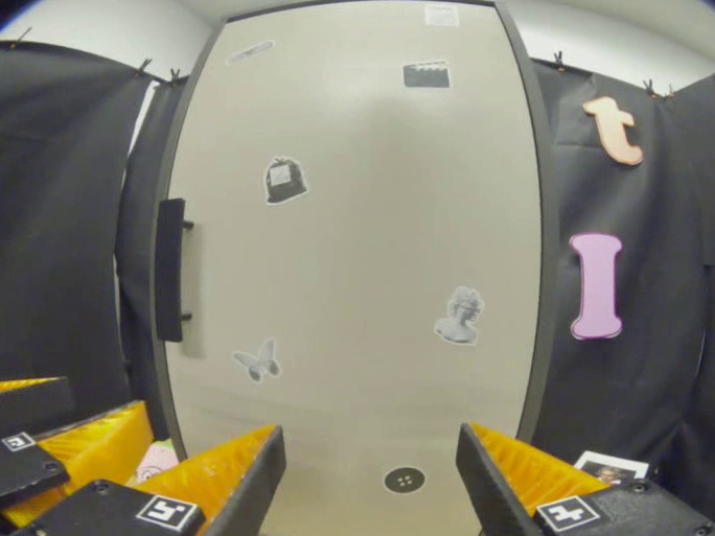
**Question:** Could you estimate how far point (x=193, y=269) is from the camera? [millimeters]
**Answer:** ~303 mm

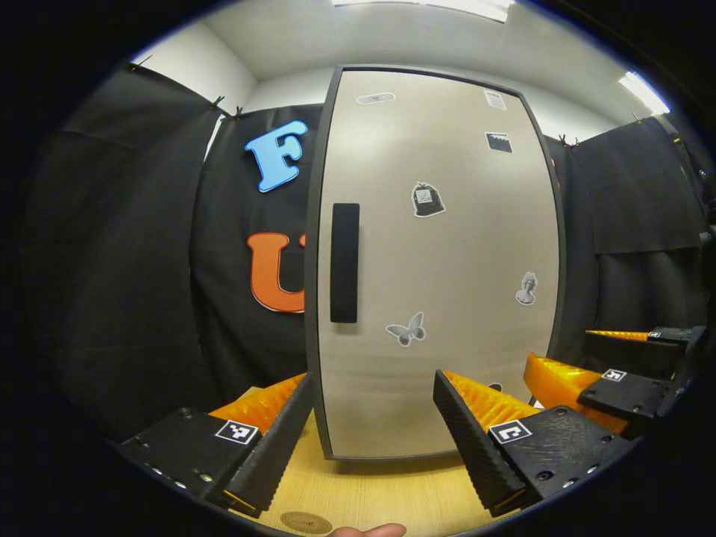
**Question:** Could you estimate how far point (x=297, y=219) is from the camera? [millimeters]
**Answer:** ~791 mm

